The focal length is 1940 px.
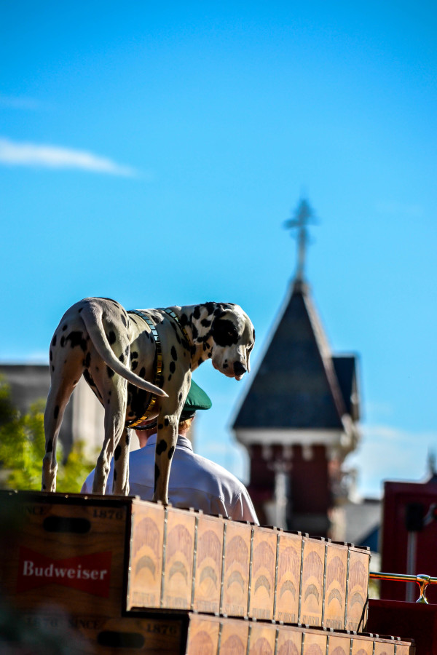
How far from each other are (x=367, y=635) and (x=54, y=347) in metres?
2.23

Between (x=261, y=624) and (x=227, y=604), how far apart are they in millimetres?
172

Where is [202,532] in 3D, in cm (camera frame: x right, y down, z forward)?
(-7, 83, 787)

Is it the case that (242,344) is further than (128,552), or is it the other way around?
(242,344)

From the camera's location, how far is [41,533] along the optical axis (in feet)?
24.0

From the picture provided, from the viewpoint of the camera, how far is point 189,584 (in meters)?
7.75

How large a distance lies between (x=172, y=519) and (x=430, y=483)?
18.5 meters

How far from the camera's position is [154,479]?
9.34 metres

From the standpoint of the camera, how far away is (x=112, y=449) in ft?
27.3

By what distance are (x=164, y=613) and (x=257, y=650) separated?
0.85m

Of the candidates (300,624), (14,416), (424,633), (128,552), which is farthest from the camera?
(14,416)

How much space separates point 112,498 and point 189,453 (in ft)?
10.8

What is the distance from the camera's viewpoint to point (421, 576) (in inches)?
457

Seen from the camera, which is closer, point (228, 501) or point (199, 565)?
point (199, 565)

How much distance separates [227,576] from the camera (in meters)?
8.12

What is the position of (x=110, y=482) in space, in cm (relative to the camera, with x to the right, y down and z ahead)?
(-57, 83, 1029)

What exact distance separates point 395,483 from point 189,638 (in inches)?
749

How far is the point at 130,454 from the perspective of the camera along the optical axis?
435 inches

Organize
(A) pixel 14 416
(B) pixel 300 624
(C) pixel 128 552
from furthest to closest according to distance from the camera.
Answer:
(A) pixel 14 416, (B) pixel 300 624, (C) pixel 128 552

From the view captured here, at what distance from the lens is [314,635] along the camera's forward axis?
28.4 feet

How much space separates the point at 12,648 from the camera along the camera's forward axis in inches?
281

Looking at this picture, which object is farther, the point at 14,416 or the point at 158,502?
the point at 14,416

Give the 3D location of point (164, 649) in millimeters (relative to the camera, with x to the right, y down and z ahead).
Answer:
(-201, 1194, 7176)
